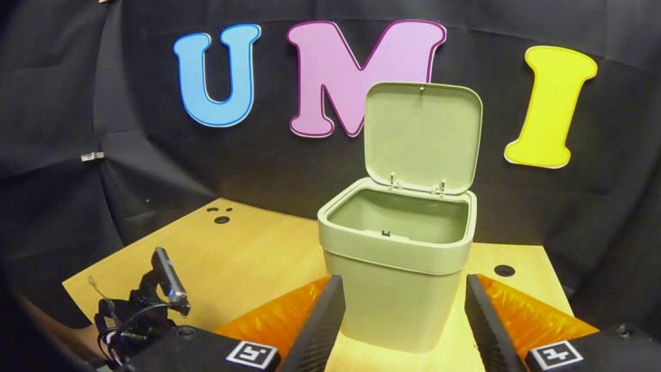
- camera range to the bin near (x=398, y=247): 305 millimetres
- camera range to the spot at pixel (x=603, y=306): 469 millimetres
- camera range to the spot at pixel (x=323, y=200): 806 millimetres
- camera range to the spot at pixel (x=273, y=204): 917 millimetres
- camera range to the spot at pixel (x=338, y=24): 522 millimetres
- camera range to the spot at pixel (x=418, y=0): 439 millimetres
